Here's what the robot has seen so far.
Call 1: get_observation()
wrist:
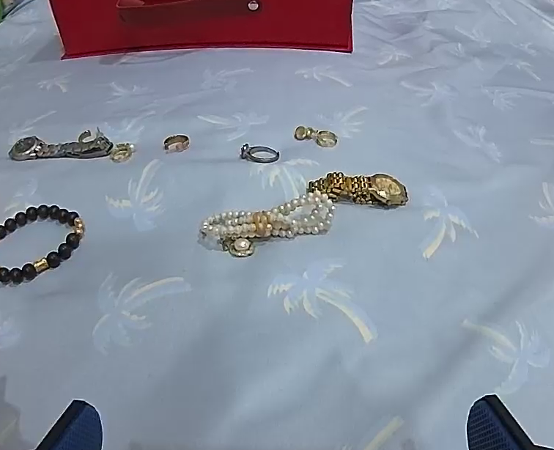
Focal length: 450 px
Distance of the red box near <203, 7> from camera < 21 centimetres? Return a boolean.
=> False
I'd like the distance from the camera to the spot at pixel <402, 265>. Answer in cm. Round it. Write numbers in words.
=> Twenty-three centimetres
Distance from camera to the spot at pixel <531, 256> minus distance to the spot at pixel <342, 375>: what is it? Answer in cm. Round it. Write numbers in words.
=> Five centimetres
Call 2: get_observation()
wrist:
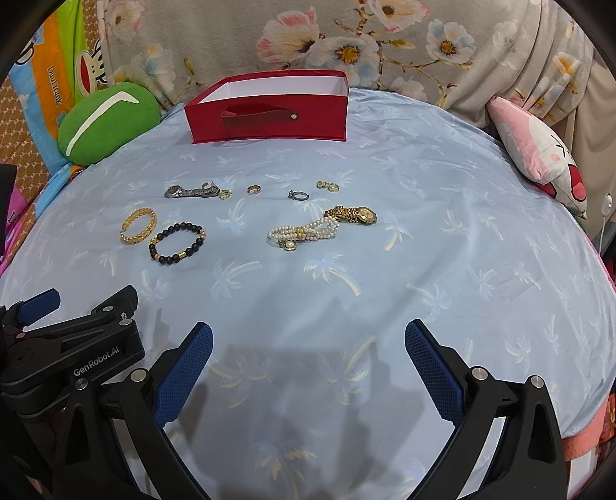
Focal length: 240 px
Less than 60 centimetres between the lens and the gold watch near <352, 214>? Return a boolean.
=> True
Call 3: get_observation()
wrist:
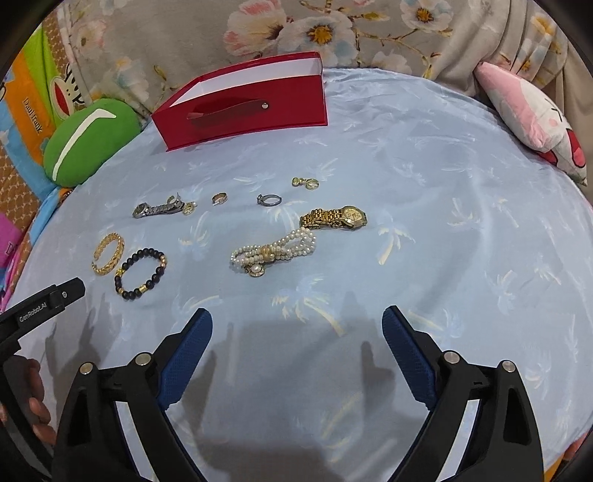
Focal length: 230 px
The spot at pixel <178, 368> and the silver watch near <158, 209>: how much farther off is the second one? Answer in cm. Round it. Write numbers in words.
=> Seventeen centimetres
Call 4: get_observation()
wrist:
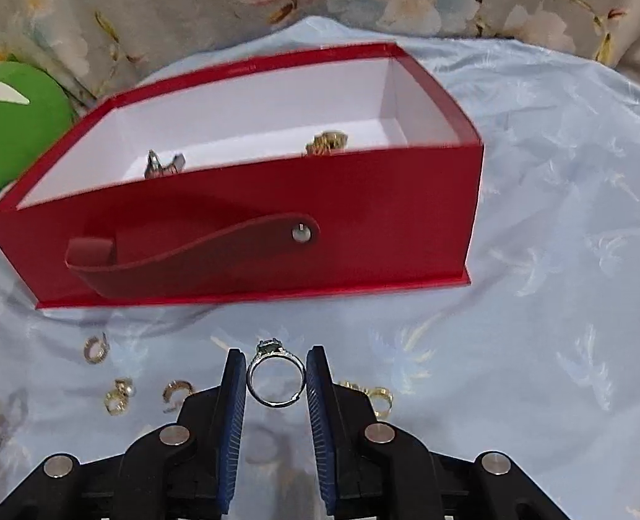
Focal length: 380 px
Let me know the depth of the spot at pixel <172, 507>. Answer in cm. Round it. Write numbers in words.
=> Six centimetres
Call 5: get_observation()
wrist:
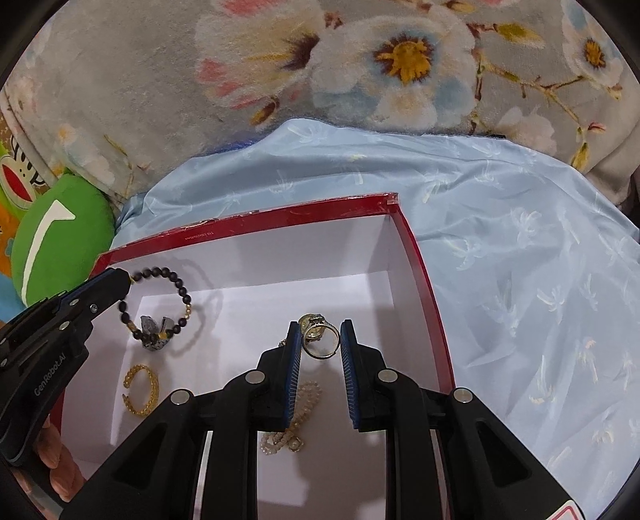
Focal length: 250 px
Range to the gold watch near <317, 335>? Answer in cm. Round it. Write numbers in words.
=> Twenty centimetres
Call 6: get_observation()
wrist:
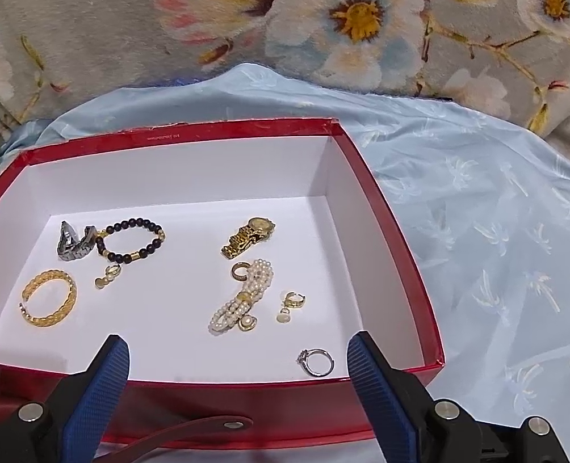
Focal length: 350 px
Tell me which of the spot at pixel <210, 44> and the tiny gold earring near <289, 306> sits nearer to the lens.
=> The tiny gold earring near <289, 306>
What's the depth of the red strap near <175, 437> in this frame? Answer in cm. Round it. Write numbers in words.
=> Fourteen centimetres
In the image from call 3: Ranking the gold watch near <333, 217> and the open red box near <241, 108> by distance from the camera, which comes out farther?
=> The open red box
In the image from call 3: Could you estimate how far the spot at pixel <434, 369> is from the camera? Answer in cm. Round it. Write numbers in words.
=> Six centimetres
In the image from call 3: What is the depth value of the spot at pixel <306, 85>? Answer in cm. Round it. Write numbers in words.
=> Twenty-eight centimetres
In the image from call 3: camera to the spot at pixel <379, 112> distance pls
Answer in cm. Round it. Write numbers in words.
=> Thirty-five centimetres
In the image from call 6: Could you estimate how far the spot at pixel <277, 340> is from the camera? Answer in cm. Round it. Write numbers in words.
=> Twenty-four centimetres
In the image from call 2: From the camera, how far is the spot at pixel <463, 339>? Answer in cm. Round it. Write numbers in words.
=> Seventeen centimetres
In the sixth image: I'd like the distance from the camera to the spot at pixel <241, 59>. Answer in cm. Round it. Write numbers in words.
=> Forty-four centimetres
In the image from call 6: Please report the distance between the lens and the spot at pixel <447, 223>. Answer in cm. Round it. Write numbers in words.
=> Thirty-three centimetres
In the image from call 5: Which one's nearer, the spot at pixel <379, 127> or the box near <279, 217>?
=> The box near <279, 217>
